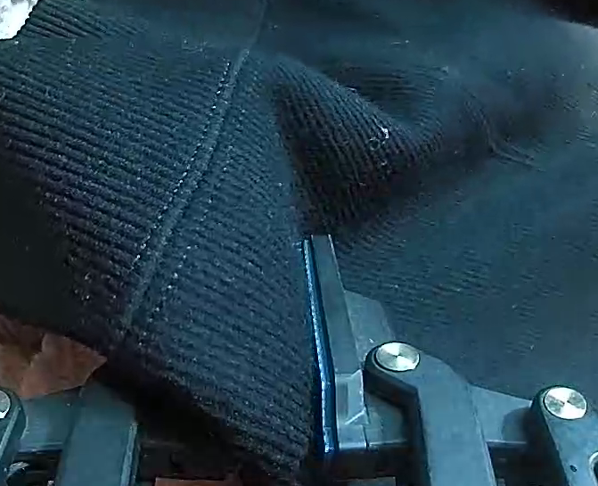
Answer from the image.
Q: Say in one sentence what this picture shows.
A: A close-up of dark ribbed fabric with a stitched seam, with a gripper's dark jaws right up against it.
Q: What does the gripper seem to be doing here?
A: Handling a piece of clothing or fabric
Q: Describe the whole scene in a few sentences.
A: Dark, ribbed fabric fills most of the view, with a stitched seam running down its left part and a raised fold near the middle. The dark mechanical parts of a gripper, with round silver fasteners and a blue-edged finger, run along the bottom. A bit of reddish-brown surface shows at the lower left, and something whitish is in the top left corner.
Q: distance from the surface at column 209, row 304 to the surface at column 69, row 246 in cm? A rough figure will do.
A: 2
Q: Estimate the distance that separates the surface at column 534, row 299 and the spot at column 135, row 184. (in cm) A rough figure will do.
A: 11
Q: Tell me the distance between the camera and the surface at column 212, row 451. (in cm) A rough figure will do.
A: 8
